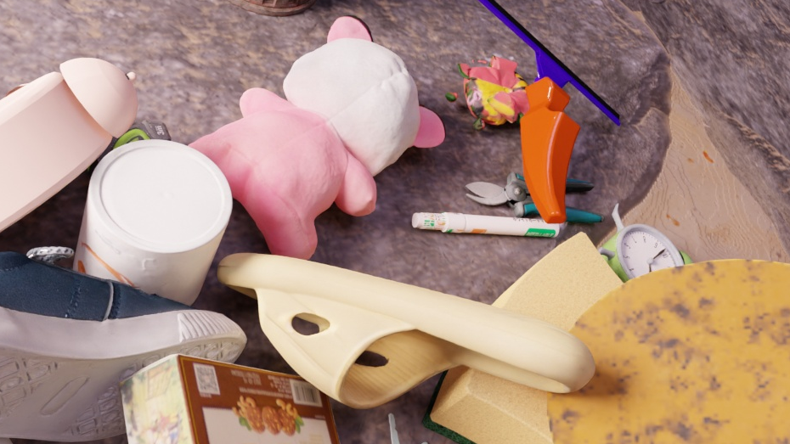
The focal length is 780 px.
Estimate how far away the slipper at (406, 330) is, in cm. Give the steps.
Edge pixels: (218, 276), (594, 368)
Actual size across the line of sight ≈ 24.9 cm
Apparent size = sqrt((594 - 218)^2 + (368 - 276)^2) = 387 px
Distance = focal length * actual size / apparent size = 780 * 24.9 / 387 = 50.2 cm
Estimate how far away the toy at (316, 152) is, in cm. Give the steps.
Edge pixels: (235, 199), (406, 67)
Actual size across the line of sight ≈ 17.3 cm
Apparent size = sqrt((406 - 235)^2 + (199 - 67)^2) = 216 px
Distance = focal length * actual size / apparent size = 780 * 17.3 / 216 = 62.5 cm
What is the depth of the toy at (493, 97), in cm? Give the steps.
Edge pixels: (494, 55), (509, 124)
Actual size across the line of sight ≈ 7.0 cm
Apparent size = sqrt((509 - 494)^2 + (124 - 55)^2) = 71 px
Distance = focal length * actual size / apparent size = 780 * 7.0 / 71 = 76.9 cm
